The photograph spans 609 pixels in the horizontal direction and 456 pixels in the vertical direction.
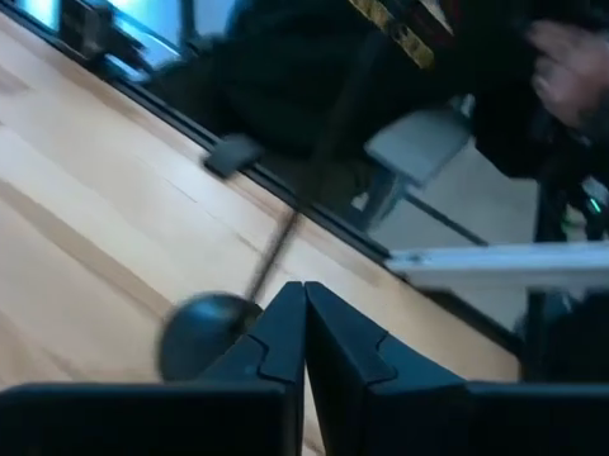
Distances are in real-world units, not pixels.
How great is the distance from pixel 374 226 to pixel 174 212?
167mm

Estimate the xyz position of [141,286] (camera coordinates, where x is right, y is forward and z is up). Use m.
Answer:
(-0.096, 0.235, -0.035)

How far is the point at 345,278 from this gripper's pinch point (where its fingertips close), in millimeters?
195

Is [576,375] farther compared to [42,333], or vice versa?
[576,375]

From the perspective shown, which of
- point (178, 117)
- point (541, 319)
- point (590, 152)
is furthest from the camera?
point (590, 152)

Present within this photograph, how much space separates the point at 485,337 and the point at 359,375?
0.29 m

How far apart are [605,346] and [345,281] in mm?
168

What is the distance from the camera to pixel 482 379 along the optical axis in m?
0.28

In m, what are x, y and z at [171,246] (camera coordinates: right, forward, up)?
(-0.087, 0.263, -0.012)

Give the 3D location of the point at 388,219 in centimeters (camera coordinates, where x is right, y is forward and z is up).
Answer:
(7.3, 36.8, 0.7)

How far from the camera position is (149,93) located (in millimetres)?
364

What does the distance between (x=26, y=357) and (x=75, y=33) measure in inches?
11.25

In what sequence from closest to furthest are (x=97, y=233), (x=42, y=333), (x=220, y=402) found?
1. (x=220, y=402)
2. (x=42, y=333)
3. (x=97, y=233)

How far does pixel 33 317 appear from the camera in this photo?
7.83 inches

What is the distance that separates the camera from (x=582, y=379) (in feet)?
0.92

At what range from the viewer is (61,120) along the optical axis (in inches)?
11.85

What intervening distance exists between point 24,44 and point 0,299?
26.9cm

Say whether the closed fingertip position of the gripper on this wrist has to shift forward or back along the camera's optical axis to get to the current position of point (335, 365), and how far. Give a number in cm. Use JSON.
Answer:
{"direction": "back", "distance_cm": 3.6}

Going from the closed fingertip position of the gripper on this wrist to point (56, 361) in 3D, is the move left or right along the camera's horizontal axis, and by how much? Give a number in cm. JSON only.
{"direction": "left", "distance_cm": 12.2}

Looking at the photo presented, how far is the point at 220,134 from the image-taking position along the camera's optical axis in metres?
0.39

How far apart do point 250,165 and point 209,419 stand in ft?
1.05

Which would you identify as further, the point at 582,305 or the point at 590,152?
the point at 590,152

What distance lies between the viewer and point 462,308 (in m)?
0.32

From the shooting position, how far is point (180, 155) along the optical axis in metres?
0.33

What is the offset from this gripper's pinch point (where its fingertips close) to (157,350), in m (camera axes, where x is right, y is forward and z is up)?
(-0.079, 0.103, -0.045)

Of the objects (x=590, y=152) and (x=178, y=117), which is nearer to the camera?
(x=178, y=117)

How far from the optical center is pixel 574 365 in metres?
0.29
